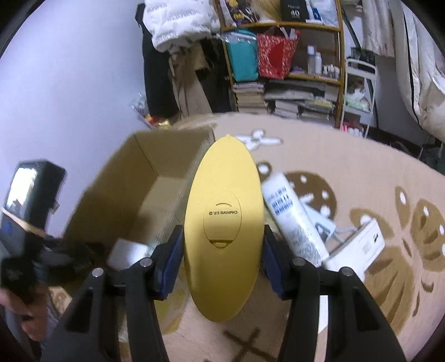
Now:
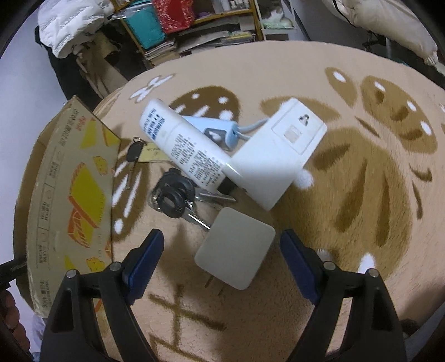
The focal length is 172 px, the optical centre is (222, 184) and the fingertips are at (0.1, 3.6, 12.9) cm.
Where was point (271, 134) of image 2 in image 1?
[357, 246]
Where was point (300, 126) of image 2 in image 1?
[372, 242]
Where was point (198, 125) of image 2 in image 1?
[311, 217]
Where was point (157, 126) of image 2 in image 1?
[284, 206]
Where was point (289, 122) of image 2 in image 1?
[367, 239]
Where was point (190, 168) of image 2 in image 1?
[299, 249]
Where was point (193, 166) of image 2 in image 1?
[302, 249]
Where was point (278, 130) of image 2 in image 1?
[361, 243]
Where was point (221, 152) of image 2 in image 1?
[324, 247]
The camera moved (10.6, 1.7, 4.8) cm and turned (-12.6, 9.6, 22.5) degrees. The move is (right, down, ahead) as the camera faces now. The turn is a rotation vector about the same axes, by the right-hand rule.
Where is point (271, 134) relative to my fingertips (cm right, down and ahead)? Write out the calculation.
Match in image 1: (357, 246)
Lens distortion: too large to triangulate
Depth by eye ≈ 13.7 cm
Right of the camera ≈ 4.2 cm
Down from the camera ≈ -4.2 cm
From the fingertips = (right, down, depth) - fingertips = (4.2, -4.2, 13.7) - (0.1, 3.6, 12.9) = (4.1, -7.8, 0.8) cm
Between the fingers? no
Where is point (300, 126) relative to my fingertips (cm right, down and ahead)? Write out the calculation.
Match in image 1: (372, 242)
Lens distortion: too large to triangulate
Depth by eye ≈ 14.1 cm
Right of the camera ≈ 7.2 cm
Down from the camera ≈ -5.4 cm
From the fingertips = (right, down, depth) - fingertips = (7.2, -5.4, 14.1) - (0.1, 3.6, 12.9) = (7.1, -9.0, 1.2) cm
Between the fingers? no
